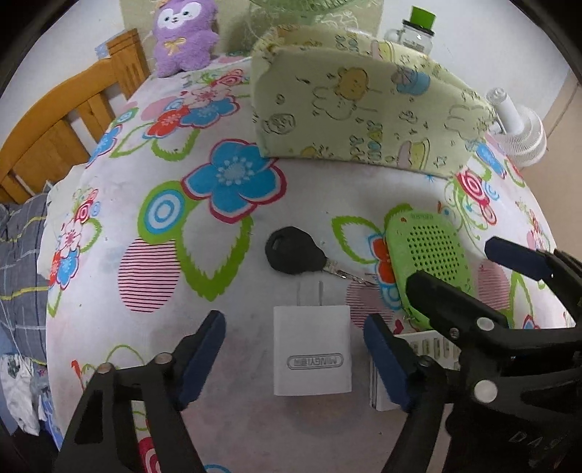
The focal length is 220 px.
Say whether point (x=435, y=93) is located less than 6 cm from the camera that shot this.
no

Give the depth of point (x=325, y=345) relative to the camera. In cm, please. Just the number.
10.0

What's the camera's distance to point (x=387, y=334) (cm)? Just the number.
8.8

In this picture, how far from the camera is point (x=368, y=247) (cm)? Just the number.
15.0

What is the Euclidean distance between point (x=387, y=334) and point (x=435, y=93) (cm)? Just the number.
15.6

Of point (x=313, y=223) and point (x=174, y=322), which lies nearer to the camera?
point (x=174, y=322)

